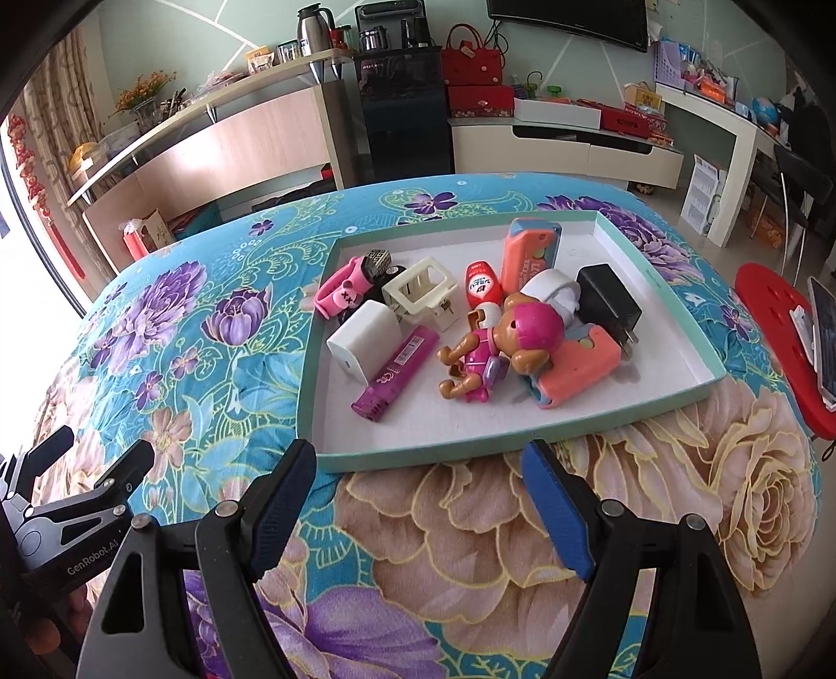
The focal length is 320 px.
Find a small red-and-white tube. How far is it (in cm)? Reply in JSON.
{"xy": [482, 285], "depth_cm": 24.0}
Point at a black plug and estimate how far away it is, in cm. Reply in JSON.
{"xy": [609, 306], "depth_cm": 18.9}
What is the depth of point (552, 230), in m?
0.198
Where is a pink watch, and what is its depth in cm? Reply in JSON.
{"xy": [340, 290], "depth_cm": 21.5}
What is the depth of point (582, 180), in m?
0.405
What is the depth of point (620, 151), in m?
1.056
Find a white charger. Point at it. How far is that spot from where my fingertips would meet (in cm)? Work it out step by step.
Where the fingertips would meet: pixel (419, 447), depth ≈ 12.9 cm
White charger: pixel (361, 335), depth ≈ 19.6 cm
Ahead = object depth − fingertip depth = 19.6 − 12.9 = 6.7 cm
Right of the fingertips ≈ -3.5 cm
Down from the fingertips ≈ -5.2 cm
Total distance = √(ahead² + right² + down²) = √(6.7² + (-3.5)² + (-5.2)²) = 9.2 cm
